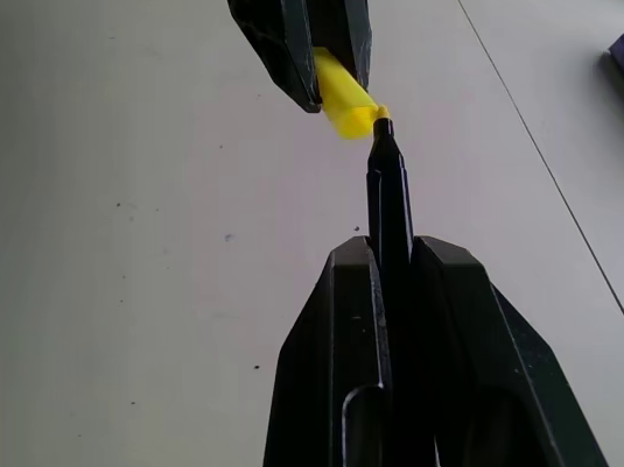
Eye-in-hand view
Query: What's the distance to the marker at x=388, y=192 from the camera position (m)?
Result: Approximately 0.098 m.
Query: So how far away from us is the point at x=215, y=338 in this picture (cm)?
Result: Maybe 19.8 cm.
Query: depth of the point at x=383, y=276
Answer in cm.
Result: Somewhere near 8.5 cm.
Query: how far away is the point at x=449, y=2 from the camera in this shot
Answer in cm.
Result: Roughly 37.4 cm from the viewpoint.
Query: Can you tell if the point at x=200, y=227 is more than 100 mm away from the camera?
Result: Yep.
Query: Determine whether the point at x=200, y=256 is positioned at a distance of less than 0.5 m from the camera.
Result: Yep.
